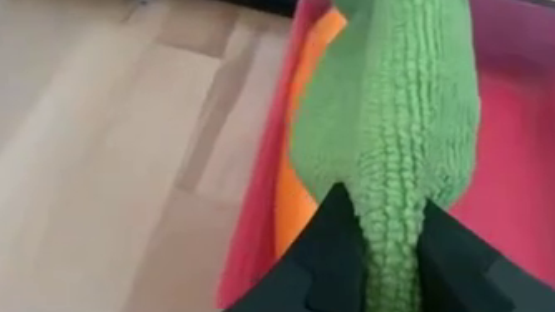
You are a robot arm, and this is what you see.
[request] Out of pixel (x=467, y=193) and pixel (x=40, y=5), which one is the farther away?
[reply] Pixel (x=40, y=5).
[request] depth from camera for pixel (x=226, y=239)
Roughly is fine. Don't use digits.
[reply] Twenty-nine centimetres.
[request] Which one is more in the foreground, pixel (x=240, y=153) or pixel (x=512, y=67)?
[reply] Pixel (x=240, y=153).
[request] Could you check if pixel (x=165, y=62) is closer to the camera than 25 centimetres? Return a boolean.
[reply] False
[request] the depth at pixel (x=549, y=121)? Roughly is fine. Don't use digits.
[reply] Thirty-five centimetres.
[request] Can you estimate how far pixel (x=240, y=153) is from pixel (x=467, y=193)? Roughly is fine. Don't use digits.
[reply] Fourteen centimetres.
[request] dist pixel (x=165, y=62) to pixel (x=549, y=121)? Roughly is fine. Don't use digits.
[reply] Twenty-six centimetres.
